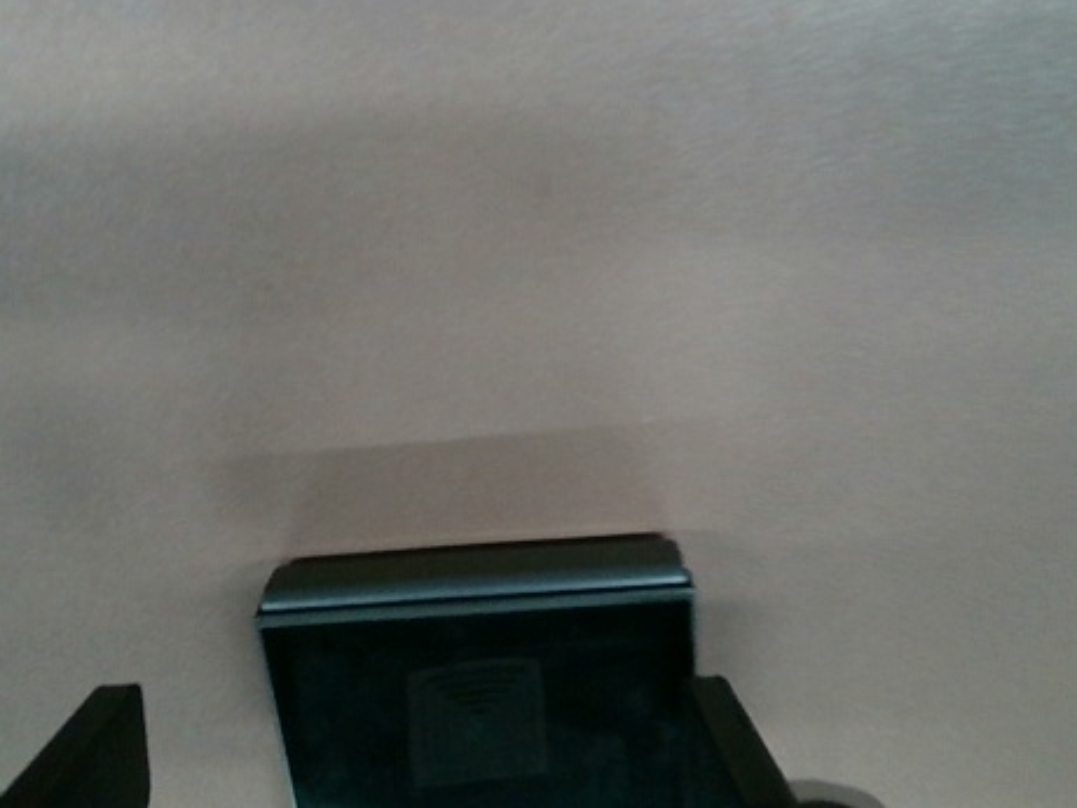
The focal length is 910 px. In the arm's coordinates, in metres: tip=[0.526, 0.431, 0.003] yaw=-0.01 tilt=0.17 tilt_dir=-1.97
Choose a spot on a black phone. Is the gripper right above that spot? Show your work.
Black phone: at (481, 741)
Going straight down, the gripper lands at: (414, 696)
Gap right in the picture ≈ 0.012 m
Gap up in the picture ≈ 0.000 m
Picture right, in the arm's axes = (cos(yaw), sin(yaw)) = (cos(-0.01), sin(-0.01)) = (1.000, -0.010)
Picture up, in the arm's axes = (-sin(yaw), cos(yaw)) = (0.010, 1.000)
Move = gap right × picture right + gap up × picture up = 0.012 × (1.000, -0.010) + 0.000 × (0.010, 1.000) = (0.012, 0.000) m
Goal = tip + move = (0.526, 0.431) + (0.012, 0.000) = (0.538, 0.431) m
Distance to move = √(0.012² + 0.000²) = 0.012 m
Lined up (within 0.02 m)? 0.012 < 0.02, so yes
